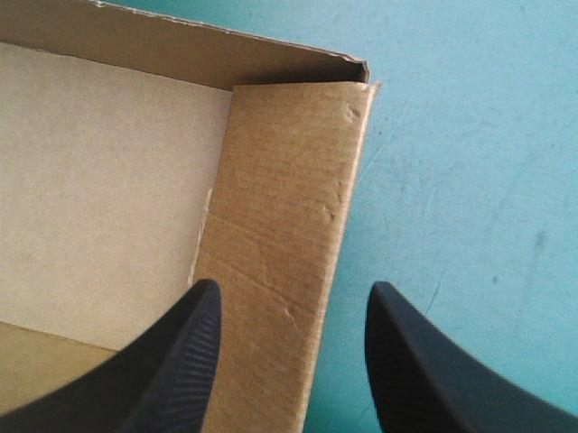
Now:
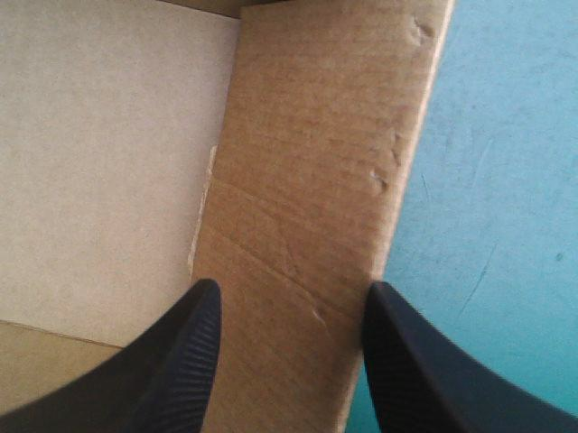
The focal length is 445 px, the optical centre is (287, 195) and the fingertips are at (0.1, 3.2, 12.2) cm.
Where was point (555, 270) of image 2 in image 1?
[493, 291]
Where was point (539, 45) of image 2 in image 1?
[467, 116]
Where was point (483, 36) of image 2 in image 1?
[425, 110]
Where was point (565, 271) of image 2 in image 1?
[501, 292]
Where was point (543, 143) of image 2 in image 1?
[475, 190]
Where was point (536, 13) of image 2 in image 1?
[462, 94]
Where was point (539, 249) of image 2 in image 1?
[479, 274]
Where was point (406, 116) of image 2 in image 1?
[345, 169]
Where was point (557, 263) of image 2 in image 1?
[494, 286]
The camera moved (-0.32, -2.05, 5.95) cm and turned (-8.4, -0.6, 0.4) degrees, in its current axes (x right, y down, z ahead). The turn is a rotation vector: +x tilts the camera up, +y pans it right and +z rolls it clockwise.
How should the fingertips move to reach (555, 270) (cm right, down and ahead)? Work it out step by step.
In image 1: (493, 291)
Lens distortion: small
Corrected for the turn = (493, 291) rotated by (8.4, 0.6, -0.4) degrees = (495, 223)
Parallax in x = 495 - 555 = -60 px
Pixels from centre = 495 - 287 = 208 px
Depth = (focal length · move right - pixels from centre · move ahead) / parallax = (445 · (-0.32) - 208 · 5.95) / (-60) = (-142.4 - 1237.6) / (-60) = -1380 / (-60) = 23.0 cm
Right of the camera ≈ 13.7 cm
Down from the camera ≈ 3.8 cm
Offset = (right, down, depth) - fingertips = (13.7, 3.8, 23.0) - (0.1, 3.2, 12.2) = (13.6, 0.6, 10.8) cm
Between the fingers? no
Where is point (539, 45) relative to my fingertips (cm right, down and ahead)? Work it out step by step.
In image 1: (467, 116)
Lens distortion: small
Corrected for the turn = (467, 116) rotated by (8.4, 0.6, -0.4) degrees = (479, 45)
Parallax in x = 479 - 539 = -60 px
Pixels from centre = 479 - 287 = 192 px
Depth = (focal length · move right - pixels from centre · move ahead) / parallax = (445 · (-0.32) - 192 · 5.95) / (-60) = (-142.4 - 1142.4) / (-60) = -1284.8 / (-60) = 21.4 cm
Right of the camera ≈ 12.0 cm
Down from the camera ≈ -7.1 cm
Offset = (right, down, depth) - fingertips = (12.0, -7.1, 21.4) - (0.1, 3.2, 12.2) = (11.9, -10.3, 9.2) cm
Between the fingers? no
